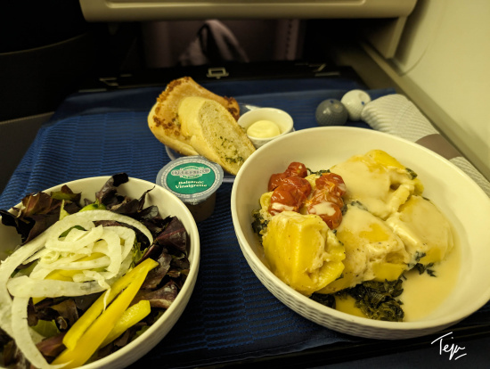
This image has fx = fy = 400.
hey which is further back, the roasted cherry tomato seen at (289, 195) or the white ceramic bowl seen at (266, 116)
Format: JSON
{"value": "white ceramic bowl"}
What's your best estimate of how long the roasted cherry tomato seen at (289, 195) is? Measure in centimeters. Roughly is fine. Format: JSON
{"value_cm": 3}
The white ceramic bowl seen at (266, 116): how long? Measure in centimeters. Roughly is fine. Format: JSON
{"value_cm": 5}
